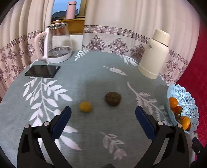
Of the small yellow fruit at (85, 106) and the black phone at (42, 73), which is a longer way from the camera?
black phone
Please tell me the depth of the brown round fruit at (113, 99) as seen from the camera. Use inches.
8
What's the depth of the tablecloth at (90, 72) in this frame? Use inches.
12
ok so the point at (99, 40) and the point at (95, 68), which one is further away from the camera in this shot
point at (99, 40)
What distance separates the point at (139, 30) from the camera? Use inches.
17
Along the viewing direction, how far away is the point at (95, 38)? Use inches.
18
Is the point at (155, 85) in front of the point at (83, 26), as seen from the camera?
Yes.
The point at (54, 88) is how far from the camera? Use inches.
8
